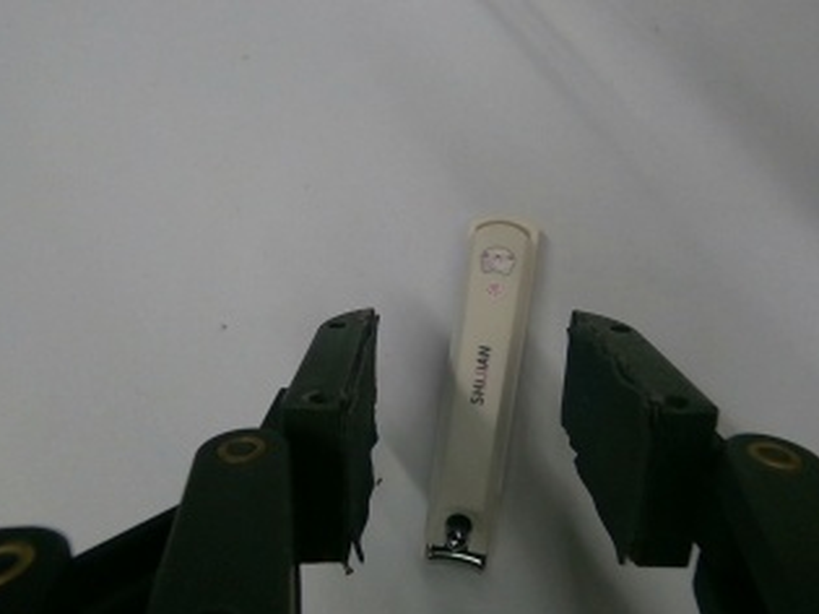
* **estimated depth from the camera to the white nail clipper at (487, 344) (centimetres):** 11.3
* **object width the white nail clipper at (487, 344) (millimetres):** 14
